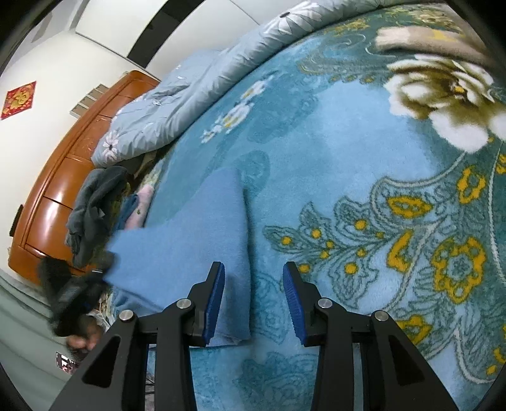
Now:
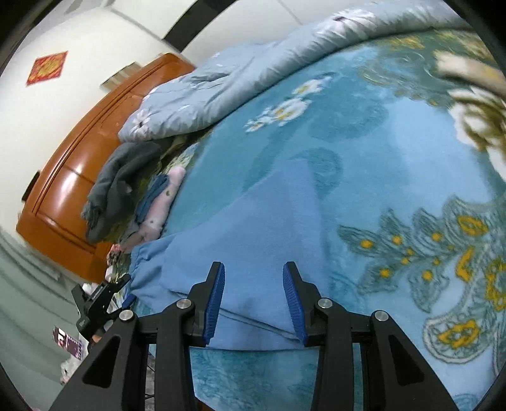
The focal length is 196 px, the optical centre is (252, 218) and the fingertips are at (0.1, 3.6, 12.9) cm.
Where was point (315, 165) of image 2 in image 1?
[247, 169]
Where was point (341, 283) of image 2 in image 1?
[265, 281]
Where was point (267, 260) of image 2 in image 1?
[200, 265]
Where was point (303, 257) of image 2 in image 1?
[228, 259]
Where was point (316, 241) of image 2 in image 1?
[239, 243]
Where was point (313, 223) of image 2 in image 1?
[237, 226]
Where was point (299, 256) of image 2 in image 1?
[224, 259]
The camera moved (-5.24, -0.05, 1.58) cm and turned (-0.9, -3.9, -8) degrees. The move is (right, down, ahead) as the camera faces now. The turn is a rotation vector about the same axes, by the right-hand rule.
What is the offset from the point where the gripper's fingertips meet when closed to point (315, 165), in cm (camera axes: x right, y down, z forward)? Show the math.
Same point in image 1: (247, 169)
Lens distortion: too large to triangulate
Depth ≈ 20.7 cm
Right of the camera ≈ 7.1 cm
Down from the camera ≈ -5.9 cm
From the fingertips = (right, down, depth) - fingertips = (7.1, -5.9, 20.7) - (0.1, 3.6, 12.9) = (7.0, -9.5, 7.8) cm
Between the fingers? no
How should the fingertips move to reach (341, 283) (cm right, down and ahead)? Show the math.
Same point in image 1: (265, 281)
Lens distortion: too large to triangulate
Depth ≈ 12.6 cm
Right of the camera ≈ 6.5 cm
Down from the camera ≈ 4.8 cm
From the fingertips = (right, down, depth) - fingertips = (6.5, 4.8, 12.6) - (0.1, 3.6, 12.9) = (6.4, 1.2, -0.3) cm
Between the fingers? no
